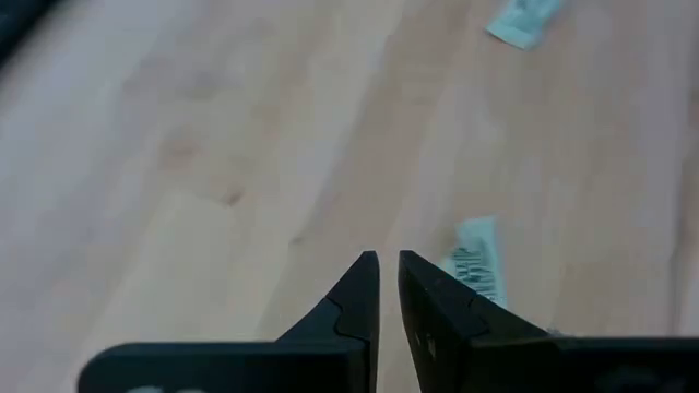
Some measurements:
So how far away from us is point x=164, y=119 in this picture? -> 10.0 inches
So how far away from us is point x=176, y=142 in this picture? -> 9.6 inches
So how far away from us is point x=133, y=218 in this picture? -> 8.8 inches
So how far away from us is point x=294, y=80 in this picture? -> 9.9 inches
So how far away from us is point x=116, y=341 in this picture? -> 7.7 inches
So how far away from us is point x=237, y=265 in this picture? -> 8.0 inches
